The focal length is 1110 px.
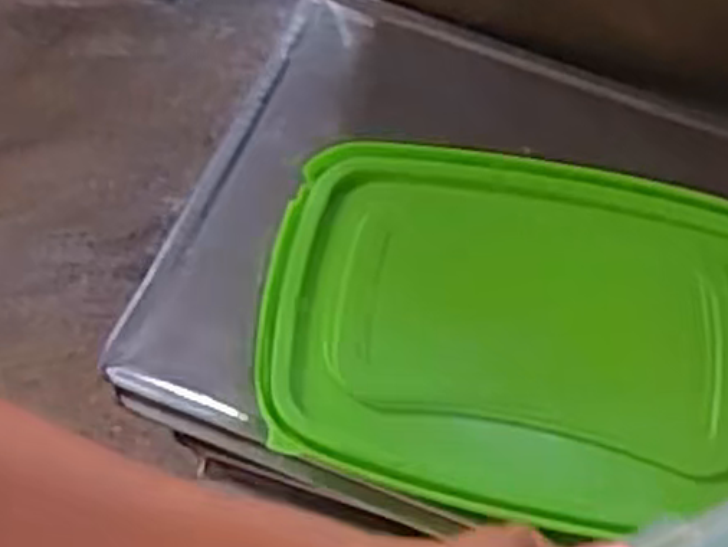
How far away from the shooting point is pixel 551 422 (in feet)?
2.064

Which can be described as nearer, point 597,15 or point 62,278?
point 597,15

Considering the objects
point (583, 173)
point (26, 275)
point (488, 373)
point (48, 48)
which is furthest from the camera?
point (48, 48)

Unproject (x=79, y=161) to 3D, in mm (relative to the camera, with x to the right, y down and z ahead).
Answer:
(-394, -155, 1527)

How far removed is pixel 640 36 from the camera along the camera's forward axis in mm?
740

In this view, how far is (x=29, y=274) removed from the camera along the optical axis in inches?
57.02

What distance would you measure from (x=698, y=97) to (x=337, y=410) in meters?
0.355

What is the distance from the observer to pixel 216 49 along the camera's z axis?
167.5 centimetres

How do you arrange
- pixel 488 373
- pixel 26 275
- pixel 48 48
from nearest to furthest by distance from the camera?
1. pixel 488 373
2. pixel 26 275
3. pixel 48 48

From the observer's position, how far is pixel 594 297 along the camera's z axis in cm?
67.8

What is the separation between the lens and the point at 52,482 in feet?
1.378

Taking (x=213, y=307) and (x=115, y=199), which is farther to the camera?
(x=115, y=199)

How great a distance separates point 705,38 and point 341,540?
451mm

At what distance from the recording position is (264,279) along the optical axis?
0.648m

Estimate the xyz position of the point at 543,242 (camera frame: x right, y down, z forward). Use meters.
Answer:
(0.111, -0.019, 0.690)

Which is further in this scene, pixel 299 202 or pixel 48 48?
pixel 48 48

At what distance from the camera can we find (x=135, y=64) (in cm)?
164.8

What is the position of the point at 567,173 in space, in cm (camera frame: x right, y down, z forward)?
(12.9, -6.3, 70.5)

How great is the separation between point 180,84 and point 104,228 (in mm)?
285

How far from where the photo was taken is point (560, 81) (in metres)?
0.744

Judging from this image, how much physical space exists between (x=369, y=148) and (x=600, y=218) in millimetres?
152

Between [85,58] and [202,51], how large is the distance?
175mm

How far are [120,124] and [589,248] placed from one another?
102.1 centimetres
